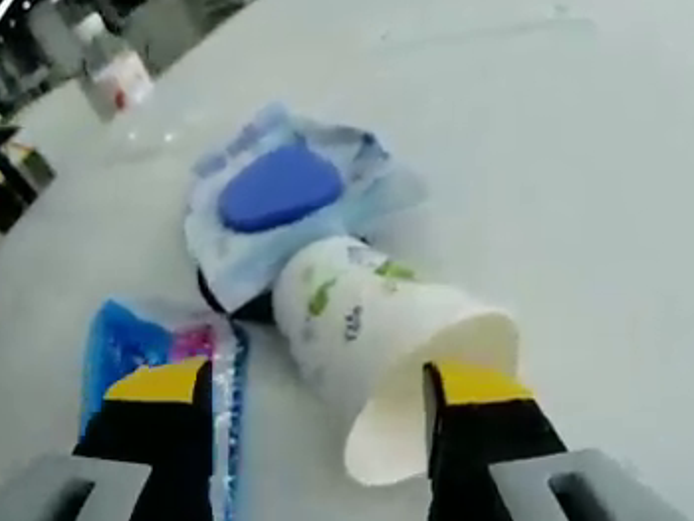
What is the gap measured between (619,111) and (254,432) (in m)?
0.270

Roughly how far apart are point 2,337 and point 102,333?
24.1 centimetres

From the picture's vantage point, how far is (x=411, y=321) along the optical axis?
0.365 feet

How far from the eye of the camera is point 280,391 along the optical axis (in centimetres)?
18.7

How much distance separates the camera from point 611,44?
0.834ft

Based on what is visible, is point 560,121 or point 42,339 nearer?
point 560,121

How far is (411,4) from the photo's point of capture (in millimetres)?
454

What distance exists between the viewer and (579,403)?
134 millimetres

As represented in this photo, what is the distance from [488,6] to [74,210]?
53.3cm

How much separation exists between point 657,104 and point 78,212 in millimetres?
558

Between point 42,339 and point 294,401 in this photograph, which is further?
point 42,339

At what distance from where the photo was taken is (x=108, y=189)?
424mm

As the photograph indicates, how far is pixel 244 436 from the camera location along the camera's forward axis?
0.579 feet

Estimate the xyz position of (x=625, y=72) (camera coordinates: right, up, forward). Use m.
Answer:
(0.203, 0.121, 0.230)

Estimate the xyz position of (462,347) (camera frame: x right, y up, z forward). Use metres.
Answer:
(0.033, -0.026, 0.116)

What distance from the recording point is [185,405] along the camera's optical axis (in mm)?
88

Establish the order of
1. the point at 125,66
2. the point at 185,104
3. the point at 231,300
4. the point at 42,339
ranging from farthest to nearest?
1. the point at 185,104
2. the point at 125,66
3. the point at 42,339
4. the point at 231,300
